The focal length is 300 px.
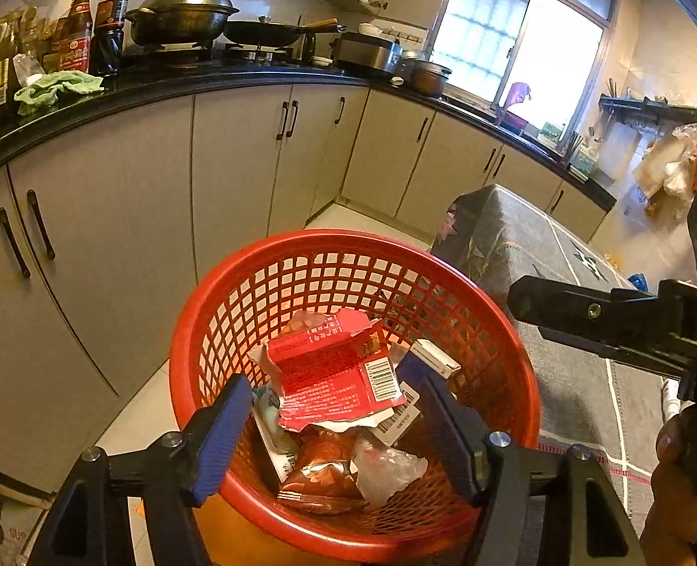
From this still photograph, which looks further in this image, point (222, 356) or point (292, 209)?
point (292, 209)

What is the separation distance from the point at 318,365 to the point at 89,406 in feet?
2.329

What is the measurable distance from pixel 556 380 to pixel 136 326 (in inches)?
31.34

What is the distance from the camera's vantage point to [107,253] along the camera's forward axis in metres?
0.434

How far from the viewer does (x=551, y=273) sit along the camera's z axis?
0.305 meters

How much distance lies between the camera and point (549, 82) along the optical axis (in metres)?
1.323

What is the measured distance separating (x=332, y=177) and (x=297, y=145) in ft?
1.754

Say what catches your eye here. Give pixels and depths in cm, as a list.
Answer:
- torn red box (332,379): 20.5 cm
- brown packet (324,479): 13.8 cm
- red basket (240,316): 18.5 cm

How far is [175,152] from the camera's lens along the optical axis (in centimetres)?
49.5

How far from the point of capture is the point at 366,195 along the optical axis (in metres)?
1.688

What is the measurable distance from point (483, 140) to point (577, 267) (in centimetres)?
116.3

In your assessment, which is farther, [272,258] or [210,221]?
[210,221]

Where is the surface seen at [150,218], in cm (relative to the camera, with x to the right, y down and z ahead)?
(-40.9, -14.0, 51.7)

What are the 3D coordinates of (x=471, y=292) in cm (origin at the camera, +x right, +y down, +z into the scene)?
(8.9, 0.6, 20.5)

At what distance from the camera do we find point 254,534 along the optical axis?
0.183 meters

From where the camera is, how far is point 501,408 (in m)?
0.161

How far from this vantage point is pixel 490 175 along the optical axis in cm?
134.2

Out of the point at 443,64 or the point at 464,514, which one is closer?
the point at 464,514
